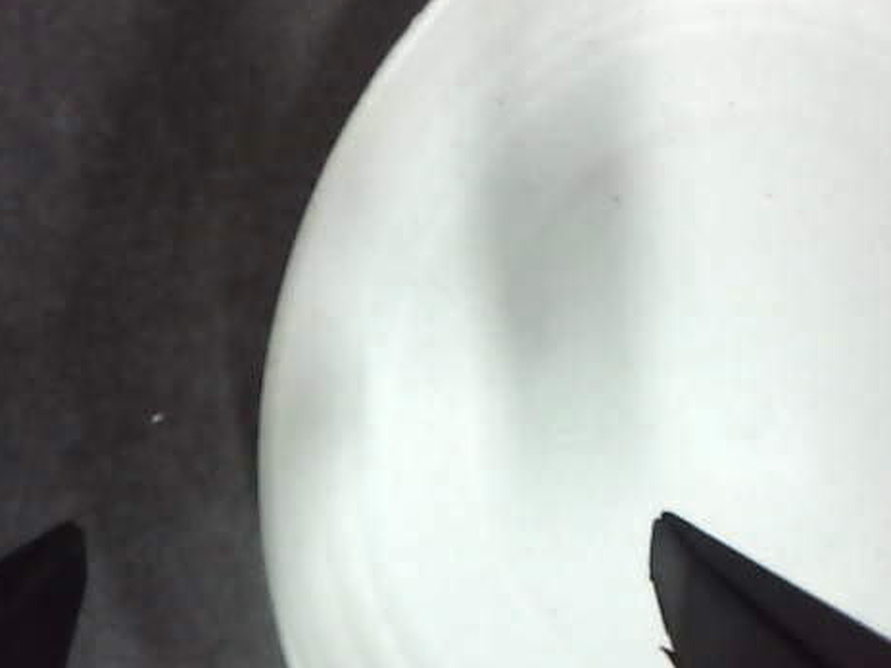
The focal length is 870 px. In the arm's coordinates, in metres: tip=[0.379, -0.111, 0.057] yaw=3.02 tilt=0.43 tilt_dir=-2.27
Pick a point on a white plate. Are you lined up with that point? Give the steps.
White plate: pixel (632, 256)
Going straight down, the gripper lands at: (351, 517)
Error right in the image ≈ 0.056 m
Error up in the image ≈ 0.044 m
Image right, in the arm's axes = (cos(yaw), sin(yaw)) = (cos(3.02), sin(3.02)) = (-0.993, 0.121)
Image up, in the arm's axes = (-sin(yaw), cos(yaw)) = (-0.121, -0.993)
Move = error right · image right + error up · image up = 0.056 · (-0.993, 0.121) + 0.044 · (-0.121, -0.993) = (-0.061, -0.037) m
New position = tip + move = (0.379, -0.111) + (-0.061, -0.037) = (0.318, -0.148) m
Length of the move = √((-0.061)² + (-0.037)²) = 0.071 m
Lined up (within 0.02 m)? 0.071 ≥ 0.02, so no
